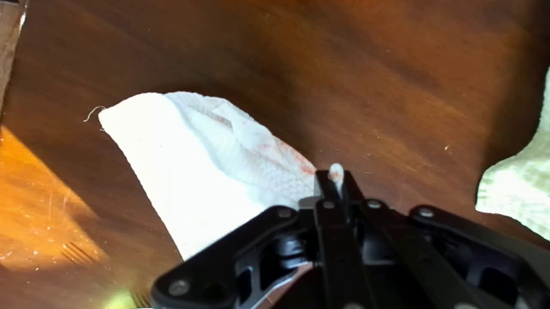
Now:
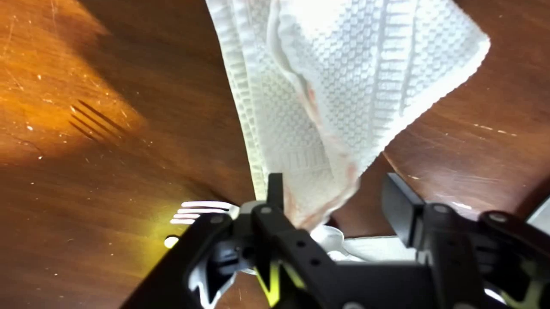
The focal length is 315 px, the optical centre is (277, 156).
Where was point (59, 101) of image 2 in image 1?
[57, 240]
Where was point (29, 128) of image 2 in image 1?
[34, 252]
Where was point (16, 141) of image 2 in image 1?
[24, 258]
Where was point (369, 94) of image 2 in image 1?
hidden
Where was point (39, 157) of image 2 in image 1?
[36, 268]
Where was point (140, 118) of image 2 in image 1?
[104, 255]
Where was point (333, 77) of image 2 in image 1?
hidden
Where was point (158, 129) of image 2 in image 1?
[115, 262]
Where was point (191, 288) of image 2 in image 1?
on the gripper
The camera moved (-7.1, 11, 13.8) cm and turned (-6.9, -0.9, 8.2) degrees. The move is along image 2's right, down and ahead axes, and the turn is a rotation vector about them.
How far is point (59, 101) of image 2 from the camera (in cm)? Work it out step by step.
Same point in image 1: (57, 240)
Lens distortion: small
With the camera's turn undone = (57, 240) rotated by (6.9, 0.9, -8.2) degrees = (82, 229)
Parallax in y = 229 − 101 = 128 px
Pixels from centre = 229 − 156 = 73 px
Depth = (focal length × move down − pixels from centre × move ahead) / parallax = (315 × 11 − 73 × 13.8) / 128 = (3465 − 1007.4) / 128 = 2457.6 / 128 = 19.2 cm
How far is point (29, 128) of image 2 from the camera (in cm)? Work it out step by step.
Same point in image 1: (34, 252)
Lens distortion: small
With the camera's turn undone = (34, 252) rotated by (6.9, 0.9, -8.2) degrees = (63, 242)
Parallax in y = 242 − 128 = 114 px
Pixels from centre = 242 − 156 = 86 px
Depth = (focal length × move down − pixels from centre × move ahead) / parallax = (315 × 11 − 86 × 13.8) / 114 = (3465 − 1186.8) / 114 = 2278.2 / 114 = 20.0 cm
